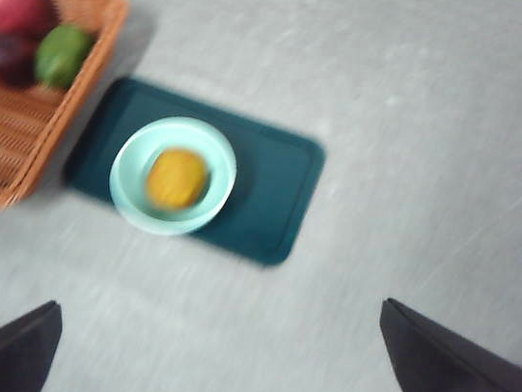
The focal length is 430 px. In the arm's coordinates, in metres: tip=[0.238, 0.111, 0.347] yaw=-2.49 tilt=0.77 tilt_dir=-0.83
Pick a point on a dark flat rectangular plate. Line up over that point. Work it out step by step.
Dark flat rectangular plate: pixel (276, 185)
Where the gripper would land: (247, 369)
Error right in the image: about 0.036 m
Error up in the image: about 0.191 m
Image right, in the arm's axes = (cos(yaw), sin(yaw)) = (cos(-2.49), sin(-2.49)) = (-0.795, -0.606)
Image up, in the arm's axes = (-sin(yaw), cos(yaw)) = (0.606, -0.795)
Move = error right * image right + error up * image up = 0.036 * (-0.795, -0.606) + 0.191 * (0.606, -0.795) = (0.087, -0.174) m
New position = tip + move = (0.238, 0.111) + (0.087, -0.174) = (0.325, -0.063) m
Length of the move = sqrt(0.087^2 + (-0.174)^2) = 0.195 m
Lined up to begin with (within 0.02 m)? 0.195 >= 0.02, so no
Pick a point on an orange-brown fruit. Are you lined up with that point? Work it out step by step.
Orange-brown fruit: pixel (176, 179)
Where the gripper would land: (247, 369)
Error right in the image: about -0.067 m
Error up in the image: about 0.177 m
Image right, in the arm's axes = (cos(yaw), sin(yaw)) = (cos(-2.49), sin(-2.49)) = (-0.795, -0.606)
Image up, in the arm's axes = (-sin(yaw), cos(yaw)) = (0.606, -0.795)
Move = error right * image right + error up * image up = -0.067 * (-0.795, -0.606) + 0.177 * (0.606, -0.795) = (0.161, -0.100) m
New position = tip + move = (0.238, 0.111) + (0.161, -0.100) = (0.399, 0.011) m
Length of the move = sqrt(0.161^2 + (-0.100)^2) = 0.190 m
Lined up (within 0.02 m)? 0.190 >= 0.02, so no
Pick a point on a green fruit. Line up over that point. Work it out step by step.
Green fruit: pixel (61, 55)
Where the gripper would land: (247, 369)
Error right in the image: about -0.195 m
Error up in the image: about 0.318 m
Image right, in the arm's axes = (cos(yaw), sin(yaw)) = (cos(-2.49), sin(-2.49)) = (-0.795, -0.606)
Image up, in the arm's axes = (-sin(yaw), cos(yaw)) = (0.606, -0.795)
Move = error right * image right + error up * image up = -0.195 * (-0.795, -0.606) + 0.318 * (0.606, -0.795) = (0.348, -0.135) m
New position = tip + move = (0.238, 0.111) + (0.348, -0.135) = (0.586, -0.024) m
Length of the move = sqrt(0.348^2 + (-0.135)^2) = 0.373 m
Lined up to begin with (within 0.02 m)? 0.373 >= 0.02, so no
